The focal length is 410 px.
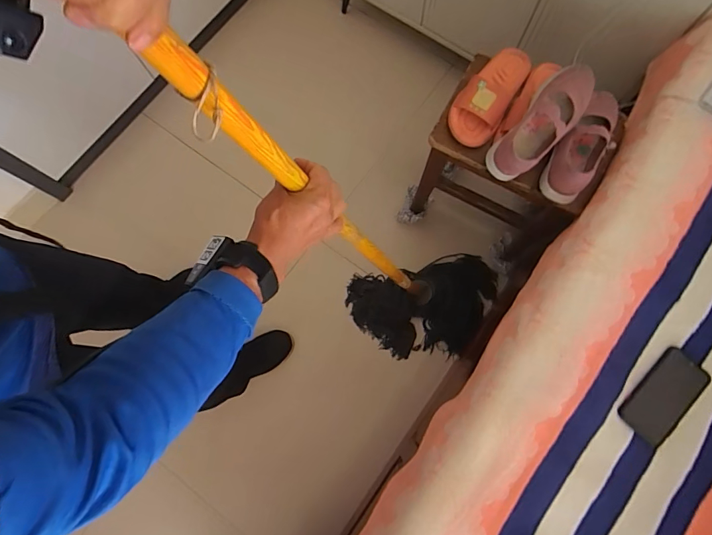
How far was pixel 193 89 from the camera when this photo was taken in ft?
0.929

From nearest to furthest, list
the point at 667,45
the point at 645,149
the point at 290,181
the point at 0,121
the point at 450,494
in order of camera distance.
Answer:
1. the point at 290,181
2. the point at 450,494
3. the point at 645,149
4. the point at 667,45
5. the point at 0,121

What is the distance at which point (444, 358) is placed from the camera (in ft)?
3.931

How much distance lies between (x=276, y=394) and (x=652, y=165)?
1100mm

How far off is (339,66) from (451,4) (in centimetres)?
57.6

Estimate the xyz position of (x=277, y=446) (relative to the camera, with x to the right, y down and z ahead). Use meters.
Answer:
(-0.236, 0.537, 1.226)

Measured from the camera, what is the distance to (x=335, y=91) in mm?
1671

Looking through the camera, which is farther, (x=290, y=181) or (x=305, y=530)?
(x=305, y=530)

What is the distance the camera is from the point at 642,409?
0.671 meters

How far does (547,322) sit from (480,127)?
41.4 cm

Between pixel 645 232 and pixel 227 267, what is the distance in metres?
0.714

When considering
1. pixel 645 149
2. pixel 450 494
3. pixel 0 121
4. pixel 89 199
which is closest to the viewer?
pixel 450 494

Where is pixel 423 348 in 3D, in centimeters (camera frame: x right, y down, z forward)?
(20.2, 24.1, 121.3)

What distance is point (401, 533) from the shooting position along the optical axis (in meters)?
0.647

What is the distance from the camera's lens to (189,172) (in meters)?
1.507

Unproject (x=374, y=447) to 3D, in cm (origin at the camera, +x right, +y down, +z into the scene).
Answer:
(5.5, 51.8, 117.8)

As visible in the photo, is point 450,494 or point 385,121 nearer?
point 450,494

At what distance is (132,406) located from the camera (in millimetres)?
297

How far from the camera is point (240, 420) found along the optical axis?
125.1cm

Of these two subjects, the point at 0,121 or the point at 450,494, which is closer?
the point at 450,494

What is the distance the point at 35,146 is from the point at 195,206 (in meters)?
0.511

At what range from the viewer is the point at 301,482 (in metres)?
1.180

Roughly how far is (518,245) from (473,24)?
2.107 ft
